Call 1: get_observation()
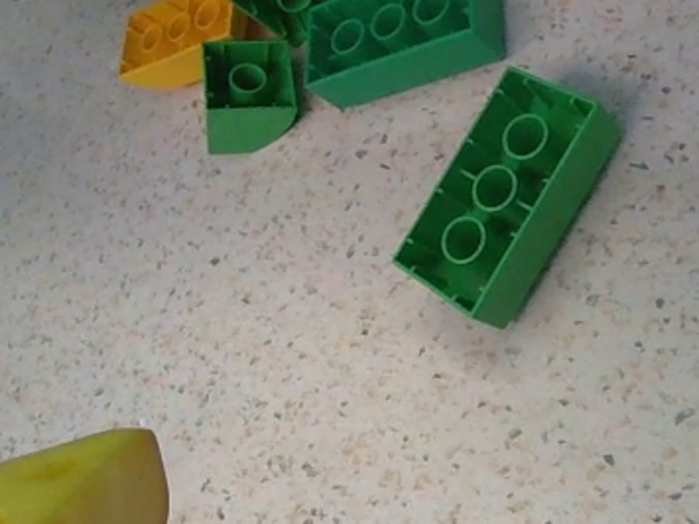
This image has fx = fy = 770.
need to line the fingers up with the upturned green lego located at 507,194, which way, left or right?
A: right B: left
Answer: A: right
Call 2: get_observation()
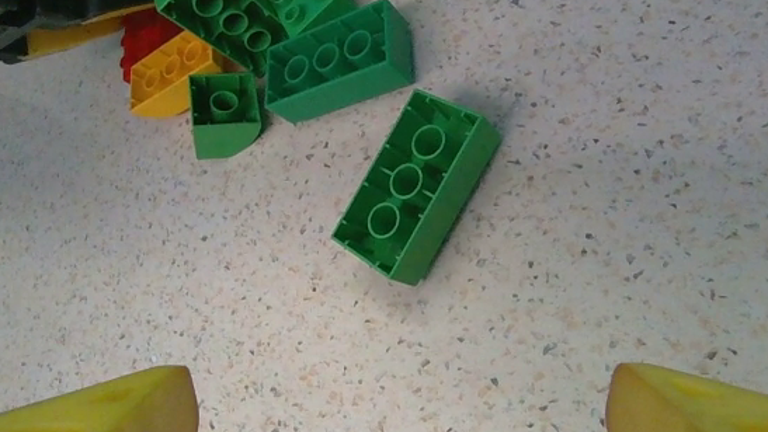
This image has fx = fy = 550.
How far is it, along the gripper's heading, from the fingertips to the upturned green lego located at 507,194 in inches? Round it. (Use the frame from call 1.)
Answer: 5 inches.
